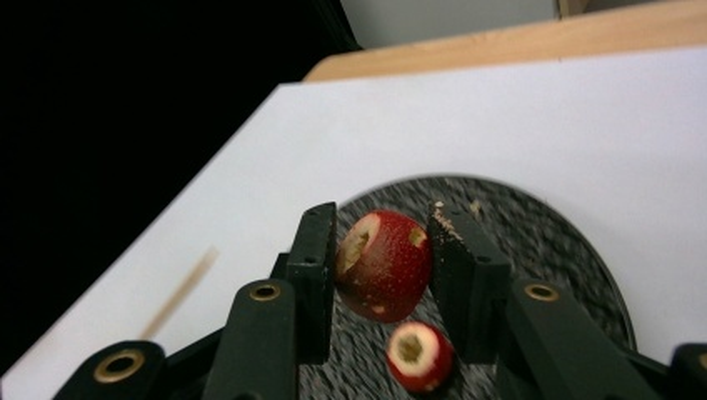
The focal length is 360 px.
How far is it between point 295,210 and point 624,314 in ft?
0.856

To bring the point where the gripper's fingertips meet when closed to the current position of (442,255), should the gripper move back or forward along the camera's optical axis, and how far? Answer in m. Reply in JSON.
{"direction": "back", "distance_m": 0.021}

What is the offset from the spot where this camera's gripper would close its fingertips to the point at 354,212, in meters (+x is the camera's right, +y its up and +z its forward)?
(-0.007, 0.000, 0.154)

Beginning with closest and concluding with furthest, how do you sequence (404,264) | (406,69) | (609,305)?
(404,264)
(609,305)
(406,69)

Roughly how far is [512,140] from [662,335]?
15.1 centimetres

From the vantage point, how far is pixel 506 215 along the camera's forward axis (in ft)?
0.665

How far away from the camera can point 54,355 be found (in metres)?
0.399

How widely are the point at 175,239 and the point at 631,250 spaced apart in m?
0.431

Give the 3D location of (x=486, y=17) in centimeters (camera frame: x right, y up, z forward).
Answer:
(38.4, 52.5, 102.8)

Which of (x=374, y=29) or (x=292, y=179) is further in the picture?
(x=374, y=29)

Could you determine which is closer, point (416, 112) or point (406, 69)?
point (416, 112)

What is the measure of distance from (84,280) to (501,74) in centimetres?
120.9

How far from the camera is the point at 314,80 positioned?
0.543 meters

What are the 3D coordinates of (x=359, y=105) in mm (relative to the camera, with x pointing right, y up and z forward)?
(9, 109, 412)

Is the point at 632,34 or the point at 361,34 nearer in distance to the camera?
the point at 632,34

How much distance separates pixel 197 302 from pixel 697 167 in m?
0.368

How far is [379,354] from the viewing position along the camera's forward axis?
0.201m

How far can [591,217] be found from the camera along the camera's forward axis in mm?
198

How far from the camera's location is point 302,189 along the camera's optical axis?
363mm

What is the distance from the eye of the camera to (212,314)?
30.9 centimetres

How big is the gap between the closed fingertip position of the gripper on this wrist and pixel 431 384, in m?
0.096

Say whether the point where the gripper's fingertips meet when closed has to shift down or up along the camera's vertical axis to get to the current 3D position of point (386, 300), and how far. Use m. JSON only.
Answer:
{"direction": "down", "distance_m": 0.017}

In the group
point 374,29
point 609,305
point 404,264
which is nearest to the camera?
point 404,264

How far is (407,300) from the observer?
0.092 m

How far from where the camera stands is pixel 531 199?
197mm

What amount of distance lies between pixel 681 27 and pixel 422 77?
0.203 meters

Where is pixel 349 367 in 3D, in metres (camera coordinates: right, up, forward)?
(-0.001, -0.094, 0.204)
